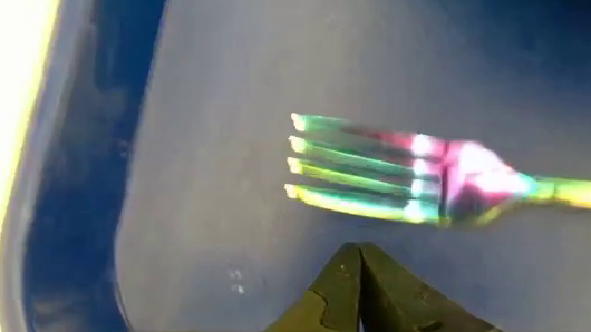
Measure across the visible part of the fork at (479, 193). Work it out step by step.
Real span ≈ 2.3 cm
Endpoints: (475, 225), (487, 149)
Span in pixels = √((487 - 475)² + (225 - 149)²) = 77 px
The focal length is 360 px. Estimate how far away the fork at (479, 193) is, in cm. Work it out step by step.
Distance = focal length × real span / span in pixels = 360 × 2.3 / 77 = 10.8 cm
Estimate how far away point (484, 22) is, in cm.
11.0
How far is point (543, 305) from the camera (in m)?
0.10
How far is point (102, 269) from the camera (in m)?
0.11
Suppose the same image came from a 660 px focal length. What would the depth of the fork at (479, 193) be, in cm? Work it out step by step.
Distance = focal length × real span / span in pixels = 660 × 2.3 / 77 = 19.7 cm
